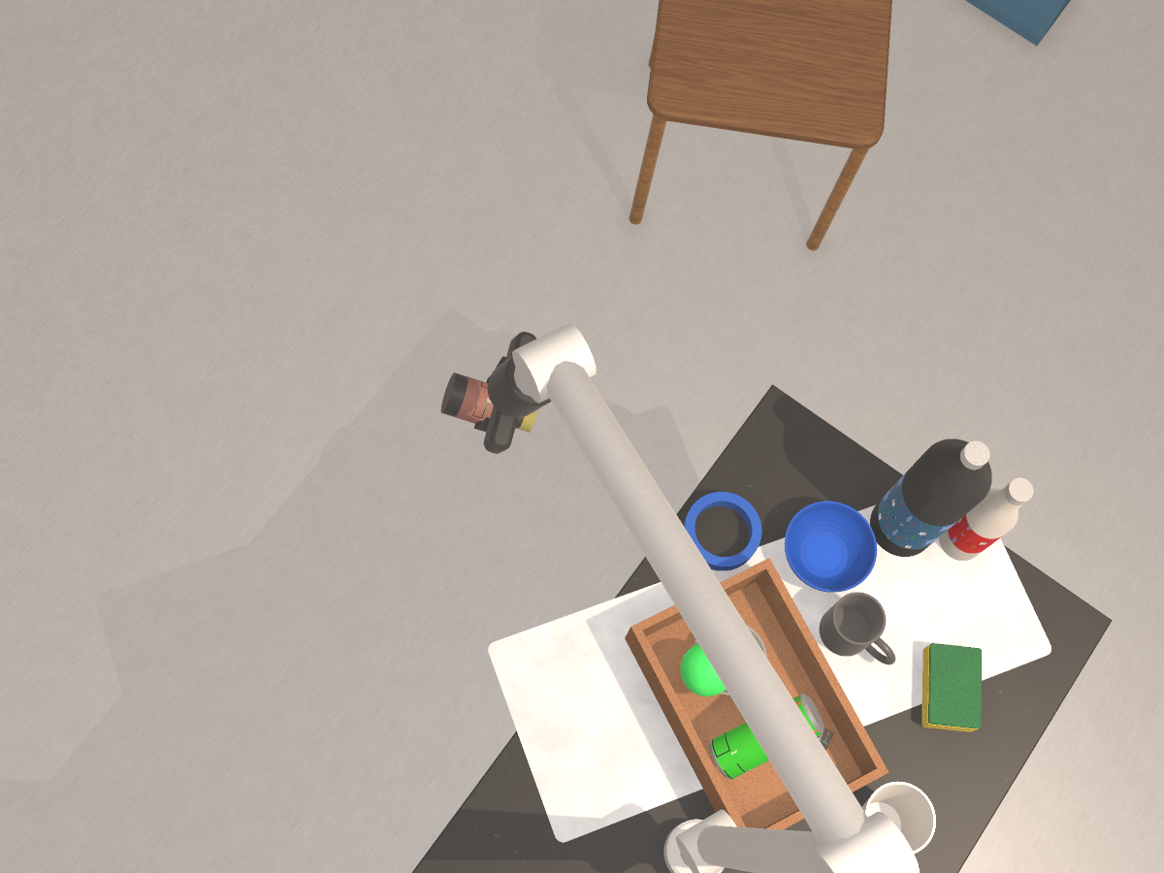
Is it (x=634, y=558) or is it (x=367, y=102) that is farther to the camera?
(x=367, y=102)

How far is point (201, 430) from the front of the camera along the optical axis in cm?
298.0

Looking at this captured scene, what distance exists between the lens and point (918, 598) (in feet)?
6.573

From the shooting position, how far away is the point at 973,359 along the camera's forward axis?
3158mm

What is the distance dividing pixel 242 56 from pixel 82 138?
37.9cm

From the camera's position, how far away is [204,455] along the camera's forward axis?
9.726 feet

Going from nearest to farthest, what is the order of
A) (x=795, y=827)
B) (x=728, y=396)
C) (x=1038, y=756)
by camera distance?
(x=795, y=827) → (x=1038, y=756) → (x=728, y=396)

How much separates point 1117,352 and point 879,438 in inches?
22.14

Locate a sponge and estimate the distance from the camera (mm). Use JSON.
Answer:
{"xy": [952, 688], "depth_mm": 1932}

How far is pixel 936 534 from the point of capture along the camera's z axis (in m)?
1.918

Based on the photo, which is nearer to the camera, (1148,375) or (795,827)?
(795,827)

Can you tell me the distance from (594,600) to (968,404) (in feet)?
2.903

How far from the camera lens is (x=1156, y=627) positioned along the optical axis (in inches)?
118.20

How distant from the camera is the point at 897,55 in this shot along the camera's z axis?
338.3 cm

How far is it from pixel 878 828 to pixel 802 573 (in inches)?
32.29

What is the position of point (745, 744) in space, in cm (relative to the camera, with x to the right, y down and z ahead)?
(19.7, 37.0, 182.5)

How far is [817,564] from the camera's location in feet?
6.574

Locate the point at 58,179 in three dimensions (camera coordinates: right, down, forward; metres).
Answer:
(-1.079, -0.529, 3.129)
